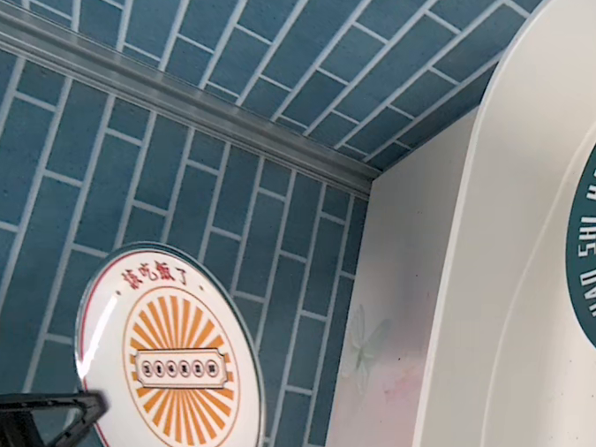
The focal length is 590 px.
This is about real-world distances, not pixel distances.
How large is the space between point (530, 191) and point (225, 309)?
8.23 inches

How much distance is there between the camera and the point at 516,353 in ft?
1.158

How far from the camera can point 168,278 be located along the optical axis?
44.6cm

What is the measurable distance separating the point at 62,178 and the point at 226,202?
6.36 inches

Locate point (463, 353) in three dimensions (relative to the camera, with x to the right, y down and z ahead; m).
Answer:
(0.098, 0.074, 0.347)

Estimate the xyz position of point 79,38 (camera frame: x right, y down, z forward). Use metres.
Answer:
(-0.207, -0.169, 0.766)

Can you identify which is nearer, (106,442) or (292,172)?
(106,442)

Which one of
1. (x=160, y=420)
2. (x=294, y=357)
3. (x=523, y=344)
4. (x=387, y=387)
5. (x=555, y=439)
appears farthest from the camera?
(x=294, y=357)

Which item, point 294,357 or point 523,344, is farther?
point 294,357

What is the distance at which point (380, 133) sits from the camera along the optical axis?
2.495ft

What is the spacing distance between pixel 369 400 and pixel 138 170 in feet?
1.176

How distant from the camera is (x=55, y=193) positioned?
74.5 cm

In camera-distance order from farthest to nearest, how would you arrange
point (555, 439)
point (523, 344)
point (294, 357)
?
point (294, 357)
point (523, 344)
point (555, 439)

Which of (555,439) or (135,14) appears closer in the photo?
(555,439)

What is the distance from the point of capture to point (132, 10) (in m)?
0.696

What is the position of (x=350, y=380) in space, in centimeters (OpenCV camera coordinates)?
(5.9, 17.0, 68.8)

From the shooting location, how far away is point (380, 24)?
586 mm

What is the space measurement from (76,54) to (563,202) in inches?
22.47

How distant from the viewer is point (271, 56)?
27.12 inches

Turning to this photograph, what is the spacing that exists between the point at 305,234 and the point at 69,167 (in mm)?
255

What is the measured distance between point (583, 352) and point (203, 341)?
241 millimetres

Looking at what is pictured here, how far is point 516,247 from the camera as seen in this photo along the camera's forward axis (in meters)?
0.370

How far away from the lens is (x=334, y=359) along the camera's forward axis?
2.585ft
